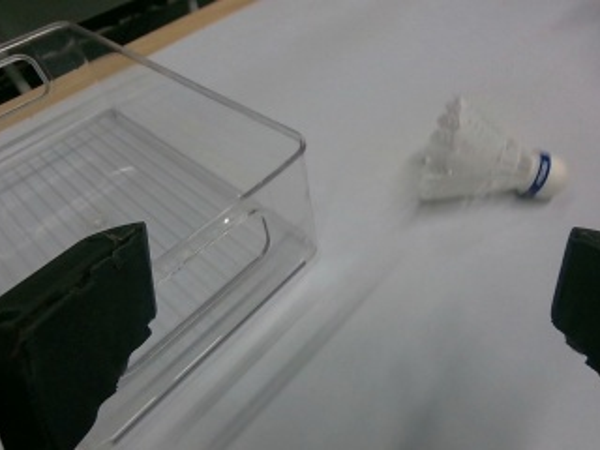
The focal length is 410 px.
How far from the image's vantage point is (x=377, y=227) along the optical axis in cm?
24.1

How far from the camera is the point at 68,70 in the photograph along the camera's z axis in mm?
334

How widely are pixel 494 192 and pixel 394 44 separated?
0.646 feet

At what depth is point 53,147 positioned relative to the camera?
1.088 ft

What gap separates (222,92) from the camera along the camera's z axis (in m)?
0.352

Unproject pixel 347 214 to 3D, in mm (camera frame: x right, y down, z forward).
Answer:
(30, -6, 250)

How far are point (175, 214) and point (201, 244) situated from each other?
0.385 ft

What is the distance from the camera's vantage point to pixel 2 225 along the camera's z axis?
0.920ft

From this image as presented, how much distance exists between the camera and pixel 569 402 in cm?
16.9

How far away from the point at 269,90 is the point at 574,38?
275 mm

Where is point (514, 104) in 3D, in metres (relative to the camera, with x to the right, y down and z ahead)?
(0.162, -0.091, 0.300)

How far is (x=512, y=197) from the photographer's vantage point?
0.799ft

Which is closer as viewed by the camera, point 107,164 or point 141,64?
point 141,64

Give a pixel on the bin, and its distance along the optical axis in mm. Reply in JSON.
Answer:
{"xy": [119, 177], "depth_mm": 298}

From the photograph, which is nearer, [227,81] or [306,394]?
[306,394]

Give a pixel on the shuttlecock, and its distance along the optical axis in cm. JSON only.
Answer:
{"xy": [482, 162], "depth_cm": 21.7}

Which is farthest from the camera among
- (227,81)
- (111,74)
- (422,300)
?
(227,81)

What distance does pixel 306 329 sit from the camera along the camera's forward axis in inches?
8.12

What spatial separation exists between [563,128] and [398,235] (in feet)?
0.502
